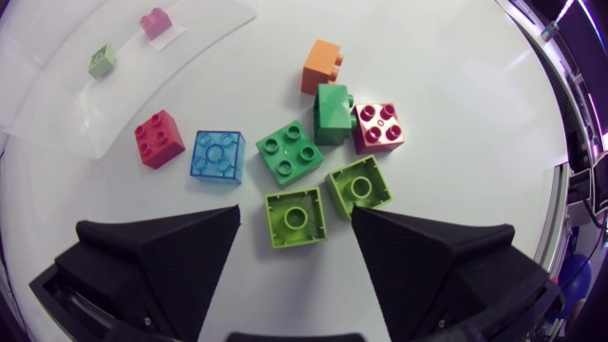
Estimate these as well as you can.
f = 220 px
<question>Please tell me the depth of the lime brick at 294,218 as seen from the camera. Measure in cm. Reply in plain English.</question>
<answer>Somewhere near 12.5 cm.</answer>
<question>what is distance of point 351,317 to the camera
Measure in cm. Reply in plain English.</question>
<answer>I'd say 11.8 cm.</answer>
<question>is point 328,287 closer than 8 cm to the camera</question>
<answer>nope</answer>
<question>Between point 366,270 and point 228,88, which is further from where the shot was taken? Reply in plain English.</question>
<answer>Point 228,88 is more distant.</answer>
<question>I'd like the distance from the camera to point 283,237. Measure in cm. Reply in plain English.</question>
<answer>I'd estimate 12.0 cm.</answer>
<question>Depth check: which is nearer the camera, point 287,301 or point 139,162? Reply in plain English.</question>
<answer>Point 287,301 is nearer the lens.</answer>
